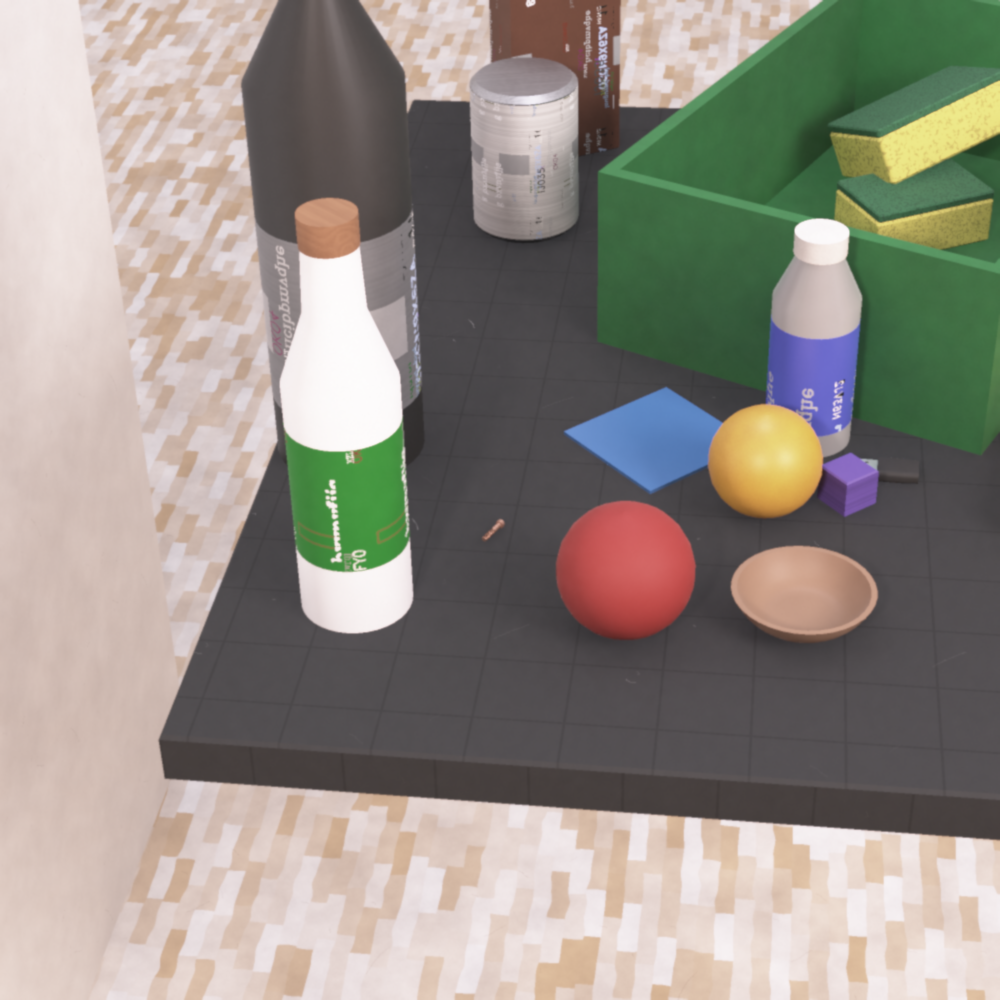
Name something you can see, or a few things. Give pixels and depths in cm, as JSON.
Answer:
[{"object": "tile", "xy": [651, 439], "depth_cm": 122.2}, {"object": "sponge", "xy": [919, 124], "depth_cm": 139.7}]

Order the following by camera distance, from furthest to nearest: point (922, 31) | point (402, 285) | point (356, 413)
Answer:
point (922, 31) > point (402, 285) > point (356, 413)

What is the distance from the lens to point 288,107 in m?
1.065

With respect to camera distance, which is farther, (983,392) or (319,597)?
(983,392)

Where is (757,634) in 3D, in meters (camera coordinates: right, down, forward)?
(0.135, 0.070, 1.073)

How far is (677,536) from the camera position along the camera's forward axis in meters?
1.043

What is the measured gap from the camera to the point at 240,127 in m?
3.289

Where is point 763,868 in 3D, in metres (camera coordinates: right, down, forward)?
(0.246, 0.344, 1.918)

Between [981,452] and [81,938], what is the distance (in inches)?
37.71

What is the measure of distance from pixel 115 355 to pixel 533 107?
0.563 metres

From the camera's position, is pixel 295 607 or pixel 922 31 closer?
pixel 295 607

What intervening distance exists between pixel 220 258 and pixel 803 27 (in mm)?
1616

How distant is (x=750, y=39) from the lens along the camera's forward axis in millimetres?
3534

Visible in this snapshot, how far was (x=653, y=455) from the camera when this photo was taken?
3.965ft

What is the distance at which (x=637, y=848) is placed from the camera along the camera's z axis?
76.50 inches

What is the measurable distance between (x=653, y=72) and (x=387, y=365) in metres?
2.519

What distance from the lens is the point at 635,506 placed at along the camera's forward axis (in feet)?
3.437

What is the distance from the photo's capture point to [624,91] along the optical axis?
336.9cm
